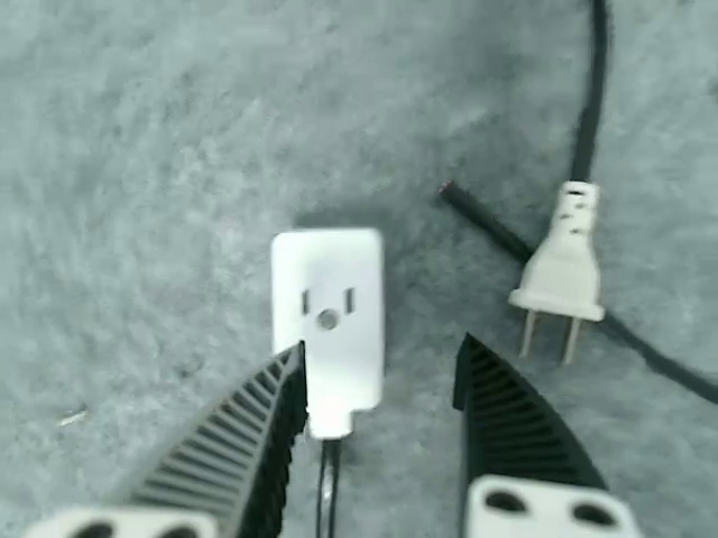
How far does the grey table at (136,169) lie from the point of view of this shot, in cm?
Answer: Roughly 14.1 centimeters from the viewpoint.
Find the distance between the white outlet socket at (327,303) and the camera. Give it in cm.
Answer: Looks like 12.9 centimeters.
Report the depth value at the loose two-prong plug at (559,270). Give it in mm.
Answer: Close to 131 millimeters.
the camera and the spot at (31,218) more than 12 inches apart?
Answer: no
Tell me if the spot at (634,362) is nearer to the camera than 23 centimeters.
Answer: yes
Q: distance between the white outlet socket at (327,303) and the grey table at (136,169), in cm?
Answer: Close to 6.5 centimeters.
